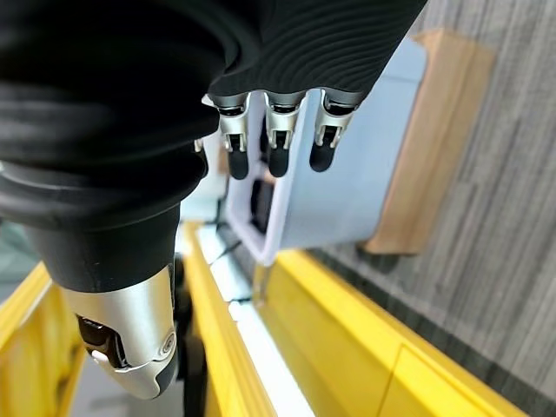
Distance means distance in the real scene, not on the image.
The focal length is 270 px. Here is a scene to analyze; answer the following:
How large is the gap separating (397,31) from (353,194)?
0.542 m

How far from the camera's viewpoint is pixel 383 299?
0.798 m

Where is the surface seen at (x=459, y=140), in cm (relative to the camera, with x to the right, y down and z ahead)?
(42.1, -17.7, 59.8)

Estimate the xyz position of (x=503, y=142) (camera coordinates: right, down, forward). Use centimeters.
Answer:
(46.6, -15.4, 53.6)

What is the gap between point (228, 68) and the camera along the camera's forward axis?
0.069m

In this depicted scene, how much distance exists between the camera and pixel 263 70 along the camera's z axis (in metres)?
0.083

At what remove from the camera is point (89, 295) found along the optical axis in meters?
0.066

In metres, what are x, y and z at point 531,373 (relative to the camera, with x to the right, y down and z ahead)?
(0.478, 0.271, 0.484)

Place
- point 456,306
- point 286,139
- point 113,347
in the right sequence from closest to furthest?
point 113,347 < point 286,139 < point 456,306

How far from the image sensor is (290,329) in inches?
37.21

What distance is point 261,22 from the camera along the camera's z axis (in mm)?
60

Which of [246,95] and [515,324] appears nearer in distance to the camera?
[246,95]

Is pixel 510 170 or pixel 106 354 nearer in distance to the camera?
pixel 106 354

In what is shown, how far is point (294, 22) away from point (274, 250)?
18.75 inches

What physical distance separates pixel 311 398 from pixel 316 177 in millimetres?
669

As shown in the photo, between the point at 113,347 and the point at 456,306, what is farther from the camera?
the point at 456,306

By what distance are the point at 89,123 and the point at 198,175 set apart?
0.026 meters

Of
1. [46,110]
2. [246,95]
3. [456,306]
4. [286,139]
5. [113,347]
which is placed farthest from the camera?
[456,306]

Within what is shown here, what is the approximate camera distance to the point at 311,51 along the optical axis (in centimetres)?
7.7

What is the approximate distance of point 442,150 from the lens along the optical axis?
0.599 meters

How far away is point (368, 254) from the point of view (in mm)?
855

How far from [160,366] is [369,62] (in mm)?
113
